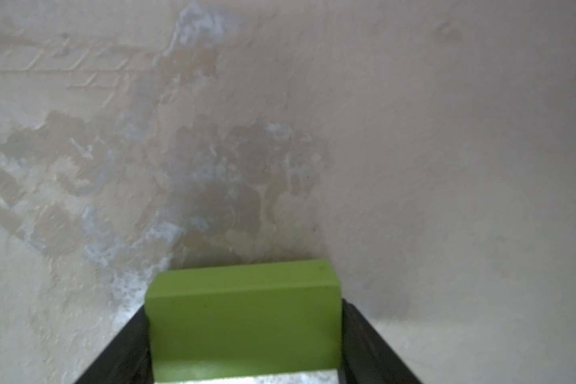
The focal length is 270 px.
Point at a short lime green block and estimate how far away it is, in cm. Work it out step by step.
Position in the image: (243, 319)
Edge pixels: (149, 328), (341, 312)
Span in the image = √((341 − 149)² + (328 − 312)²) = 193 px
True span ≈ 6.0 cm
Depth = focal length × true span ÷ span in the image = 270 × 6.0 ÷ 193 = 8.4 cm
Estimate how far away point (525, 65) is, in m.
0.096
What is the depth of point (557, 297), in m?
0.103
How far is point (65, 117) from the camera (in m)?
0.099
